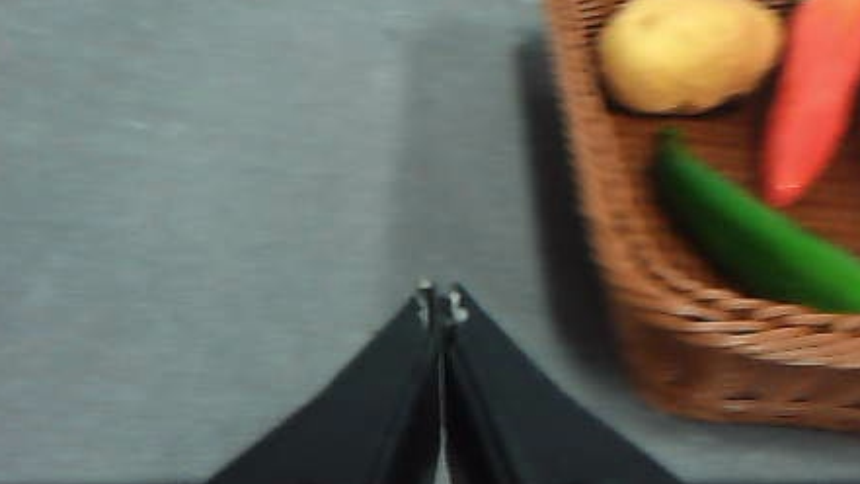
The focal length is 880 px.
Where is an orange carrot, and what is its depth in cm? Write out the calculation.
Position in the image: (818, 84)
Endpoints: (774, 86), (855, 105)
Span in pixels = sqrt((855 - 774)**2 + (105 - 86)**2) = 83 px
Real span ~ 3.7 cm
Distance from the camera = focal length * real span / span in pixels = 880 * 3.7 / 83 = 39.2 cm
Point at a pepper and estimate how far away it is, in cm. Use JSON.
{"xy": [777, 246], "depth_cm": 31.4}
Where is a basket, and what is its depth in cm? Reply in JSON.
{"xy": [740, 348], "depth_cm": 23.5}
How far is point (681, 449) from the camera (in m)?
0.274
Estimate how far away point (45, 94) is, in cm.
40.4
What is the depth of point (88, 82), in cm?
41.7
